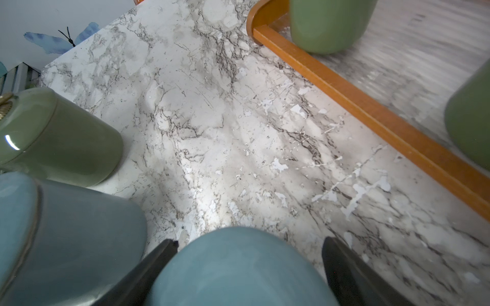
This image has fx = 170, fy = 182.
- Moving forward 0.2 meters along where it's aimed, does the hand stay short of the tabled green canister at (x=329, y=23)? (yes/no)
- No
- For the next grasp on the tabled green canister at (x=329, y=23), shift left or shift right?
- Right
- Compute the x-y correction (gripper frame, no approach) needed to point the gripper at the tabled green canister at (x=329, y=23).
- 0.063 meters to the right, 0.113 meters up
